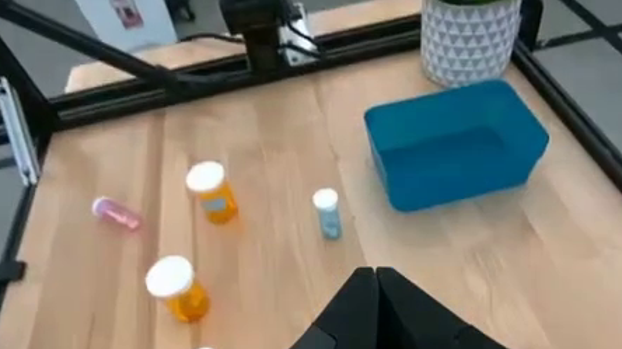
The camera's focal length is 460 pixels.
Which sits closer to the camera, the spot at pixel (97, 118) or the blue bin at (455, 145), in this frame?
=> The blue bin at (455, 145).
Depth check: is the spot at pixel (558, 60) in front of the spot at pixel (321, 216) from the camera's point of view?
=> No.
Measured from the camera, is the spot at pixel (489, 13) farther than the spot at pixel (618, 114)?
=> No.
